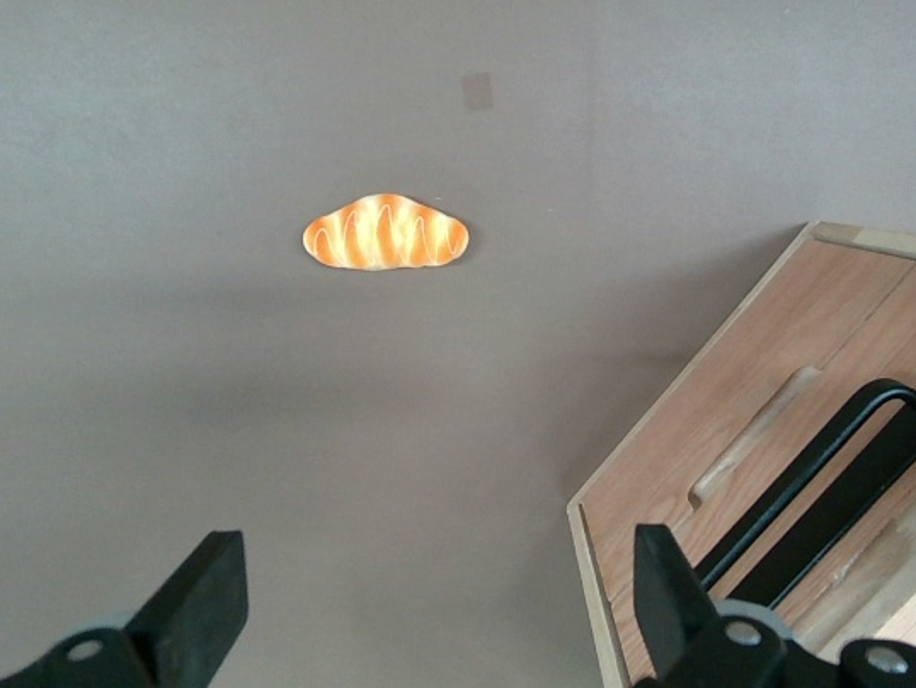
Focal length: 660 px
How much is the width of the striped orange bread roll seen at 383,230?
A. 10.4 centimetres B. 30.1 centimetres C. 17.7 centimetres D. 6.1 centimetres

D

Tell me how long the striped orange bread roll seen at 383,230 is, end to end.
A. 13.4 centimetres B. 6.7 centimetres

A

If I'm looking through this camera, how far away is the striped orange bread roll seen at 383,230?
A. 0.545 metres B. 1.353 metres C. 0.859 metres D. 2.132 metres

A

